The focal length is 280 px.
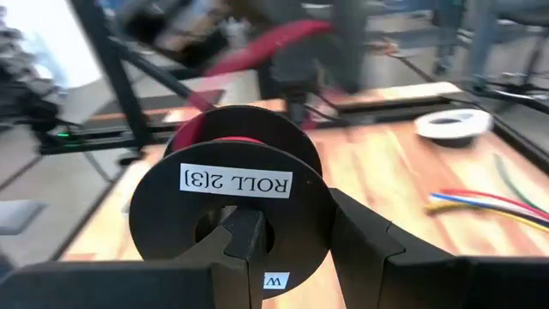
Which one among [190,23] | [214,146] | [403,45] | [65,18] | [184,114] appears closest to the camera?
[214,146]

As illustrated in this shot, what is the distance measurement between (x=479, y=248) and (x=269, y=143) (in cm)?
35.6

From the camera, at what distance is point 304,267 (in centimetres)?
9.8

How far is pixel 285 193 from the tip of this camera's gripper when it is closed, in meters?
0.024

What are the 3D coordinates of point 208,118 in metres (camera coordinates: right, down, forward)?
(-0.024, -0.014, 0.107)

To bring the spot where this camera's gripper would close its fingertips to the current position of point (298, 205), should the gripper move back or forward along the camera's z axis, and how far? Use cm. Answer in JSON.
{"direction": "back", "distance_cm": 2.1}

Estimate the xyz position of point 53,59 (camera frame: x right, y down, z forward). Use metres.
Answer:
(-2.634, -1.136, 3.311)

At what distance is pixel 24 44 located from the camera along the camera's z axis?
3.143 metres

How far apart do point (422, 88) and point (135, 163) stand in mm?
696

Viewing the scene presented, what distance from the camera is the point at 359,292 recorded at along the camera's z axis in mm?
74

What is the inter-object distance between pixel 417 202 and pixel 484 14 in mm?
2498

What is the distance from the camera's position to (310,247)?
0.310ft

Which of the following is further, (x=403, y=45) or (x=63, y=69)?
(x=63, y=69)

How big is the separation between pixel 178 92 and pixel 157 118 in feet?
0.653

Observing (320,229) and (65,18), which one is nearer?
(320,229)

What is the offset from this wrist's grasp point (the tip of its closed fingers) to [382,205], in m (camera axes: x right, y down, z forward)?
(0.151, 0.057, 0.300)

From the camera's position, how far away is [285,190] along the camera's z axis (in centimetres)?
8.6

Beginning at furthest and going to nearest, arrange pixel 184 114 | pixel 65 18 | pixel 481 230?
pixel 65 18 → pixel 184 114 → pixel 481 230

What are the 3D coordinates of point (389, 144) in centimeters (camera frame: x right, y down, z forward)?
(22.4, -1.8, 53.4)

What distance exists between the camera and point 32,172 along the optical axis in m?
2.154

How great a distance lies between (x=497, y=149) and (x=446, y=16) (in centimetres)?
292.3

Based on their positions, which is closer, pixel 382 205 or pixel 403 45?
pixel 382 205

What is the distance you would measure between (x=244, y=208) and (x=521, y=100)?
2.695 metres

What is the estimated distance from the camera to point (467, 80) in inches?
93.54

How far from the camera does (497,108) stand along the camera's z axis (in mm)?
2111

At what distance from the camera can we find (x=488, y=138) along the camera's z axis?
507 mm

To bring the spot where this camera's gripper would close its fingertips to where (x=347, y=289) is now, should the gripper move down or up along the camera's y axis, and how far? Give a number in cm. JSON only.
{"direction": "down", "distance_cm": 2.2}
